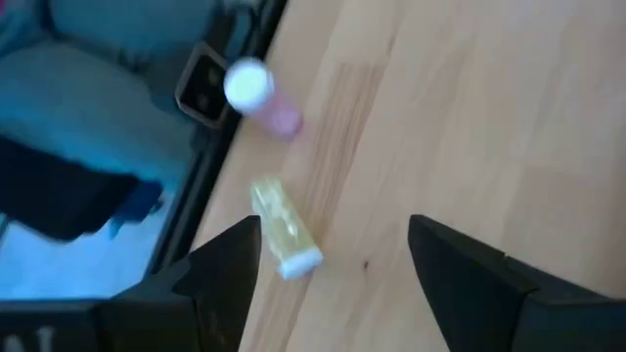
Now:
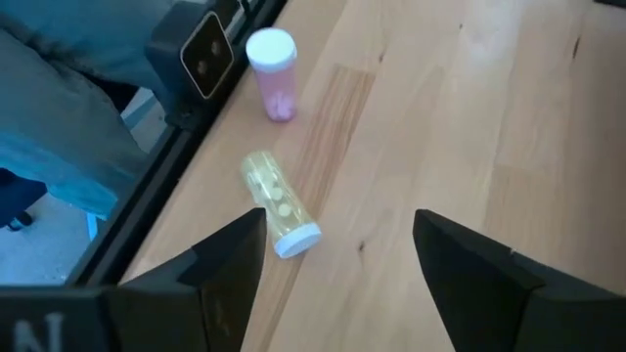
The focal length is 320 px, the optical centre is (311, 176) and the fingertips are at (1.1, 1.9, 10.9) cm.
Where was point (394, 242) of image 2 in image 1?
[400, 257]
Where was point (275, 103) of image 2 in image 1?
[275, 123]
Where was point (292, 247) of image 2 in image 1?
[296, 270]
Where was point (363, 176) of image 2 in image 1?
[369, 189]
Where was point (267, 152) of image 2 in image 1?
[272, 175]
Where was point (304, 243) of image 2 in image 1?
[307, 266]
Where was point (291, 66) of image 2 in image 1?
[273, 97]
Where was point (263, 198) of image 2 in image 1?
[273, 218]
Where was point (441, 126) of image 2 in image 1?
[459, 121]
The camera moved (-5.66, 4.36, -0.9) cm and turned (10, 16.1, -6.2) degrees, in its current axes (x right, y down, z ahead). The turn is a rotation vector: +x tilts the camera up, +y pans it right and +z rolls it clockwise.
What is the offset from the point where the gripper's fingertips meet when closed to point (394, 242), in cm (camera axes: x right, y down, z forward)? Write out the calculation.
In image 1: (400, 257)
Lens distortion: small
Corrected for the turn = (400, 257) rotated by (-10, -16.1, 6.2) degrees = (298, 321)
Shift in x = 298 - 394 = -96 px
Pixels from centre = 298 - 311 = -13 px
Depth = (focal length × move right - pixels from centre × move ahead) / shift = (320 × (-5.66) - (-13) × (-0.9)) / (-96) = (-1811.2 - 11.7) / (-96) = -1822.9 / (-96) = 19.0 cm
Right of the camera = (x - centre x) × depth / focal length = (394 - 311) × 19.0 / 320 = 4.9 cm
Down from the camera = (y - centre y) × depth / focal length = (242 - 176) × 19.0 / 320 = 3.9 cm
Offset = (right, down, depth) - fingertips = (4.9, 3.9, 19.0) - (1.1, 1.9, 10.9) = (3.8, 2.0, 8.1) cm
Between the fingers? no
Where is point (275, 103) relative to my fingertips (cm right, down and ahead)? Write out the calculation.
In image 1: (275, 123)
Lens distortion: small
Corrected for the turn = (275, 123) rotated by (-10, -16.1, 6.2) degrees = (183, 169)
Shift in x = 183 - 275 = -92 px
Pixels from centre = 183 - 311 = -128 px
Depth = (focal length × move right - pixels from centre × move ahead) / shift = (320 × (-5.66) - (-128) × (-0.9)) / (-92) = (-1811.2 - 115.2) / (-92) = -1926.4 / (-92) = 20.9 cm
Right of the camera = (x - centre x) × depth / focal length = (275 - 311) × 20.9 / 320 = -2.4 cm
Down from the camera = (y - centre y) × depth / focal length = (103 - 176) × 20.9 / 320 = -4.8 cm
Offset = (right, down, depth) - fingertips = (-2.4, -4.8, 20.9) - (1.1, 1.9, 10.9) = (-3.5, -6.7, 10.0) cm
Between the fingers? no
